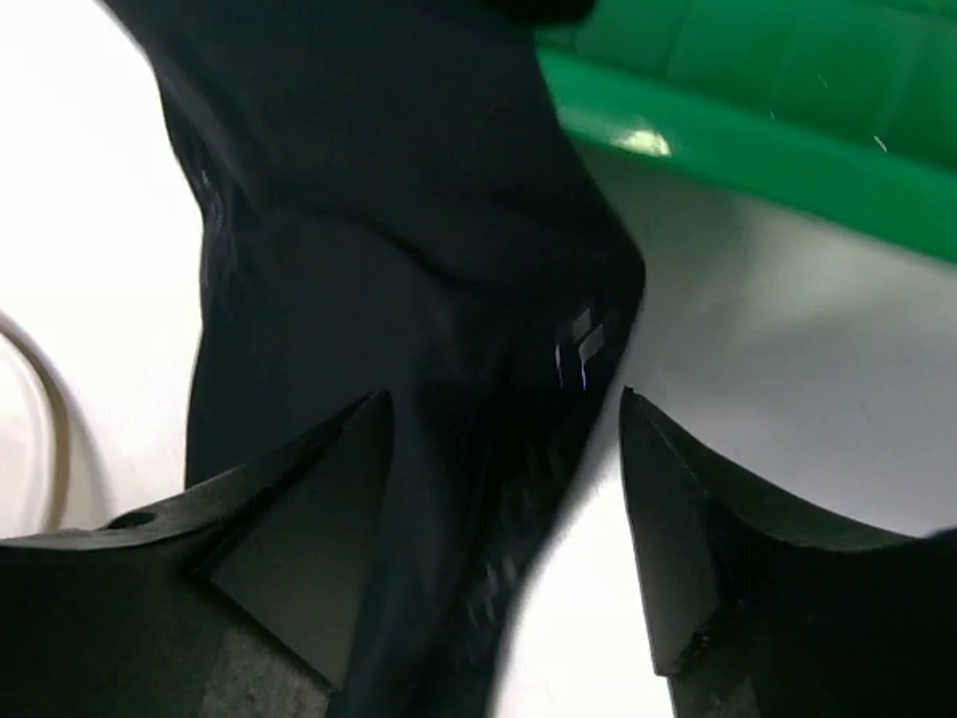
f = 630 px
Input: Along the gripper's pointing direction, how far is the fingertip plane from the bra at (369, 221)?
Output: About 5.6 centimetres along the axis.
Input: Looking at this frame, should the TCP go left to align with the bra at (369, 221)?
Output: Yes.
